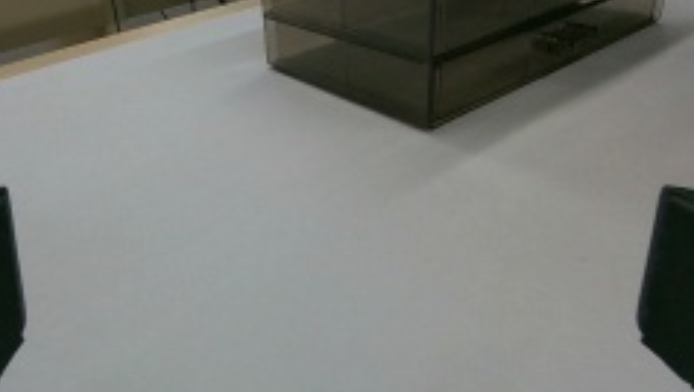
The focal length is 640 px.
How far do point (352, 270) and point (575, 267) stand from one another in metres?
0.08

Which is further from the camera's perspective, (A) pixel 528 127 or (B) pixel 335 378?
(A) pixel 528 127

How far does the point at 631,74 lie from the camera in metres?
0.38

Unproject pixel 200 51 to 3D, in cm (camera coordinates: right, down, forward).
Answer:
(-10.8, -10.6, 45.4)

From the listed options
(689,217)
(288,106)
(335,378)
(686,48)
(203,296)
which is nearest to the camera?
(689,217)

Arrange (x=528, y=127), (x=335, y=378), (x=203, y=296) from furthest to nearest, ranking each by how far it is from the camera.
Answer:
(x=528, y=127) > (x=203, y=296) > (x=335, y=378)

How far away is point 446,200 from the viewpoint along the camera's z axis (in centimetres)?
27.0

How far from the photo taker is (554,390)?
0.607ft

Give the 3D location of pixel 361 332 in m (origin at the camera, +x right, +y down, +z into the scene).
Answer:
(0.004, 0.043, 0.205)

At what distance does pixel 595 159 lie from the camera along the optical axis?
296 mm

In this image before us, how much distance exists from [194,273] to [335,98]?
0.17m

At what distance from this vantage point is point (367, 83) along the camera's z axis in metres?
0.34

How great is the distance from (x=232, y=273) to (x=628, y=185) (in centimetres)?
16.8

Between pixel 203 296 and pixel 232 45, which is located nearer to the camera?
pixel 203 296

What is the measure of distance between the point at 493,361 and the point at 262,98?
8.95 inches

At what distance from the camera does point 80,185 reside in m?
0.29

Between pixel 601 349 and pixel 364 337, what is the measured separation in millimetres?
69

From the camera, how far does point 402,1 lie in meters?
0.30

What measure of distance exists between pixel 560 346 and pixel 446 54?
0.524 ft

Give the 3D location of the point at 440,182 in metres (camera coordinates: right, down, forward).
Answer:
(0.040, -0.006, 0.283)

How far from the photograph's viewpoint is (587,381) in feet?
0.62

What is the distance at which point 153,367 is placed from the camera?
19.1cm
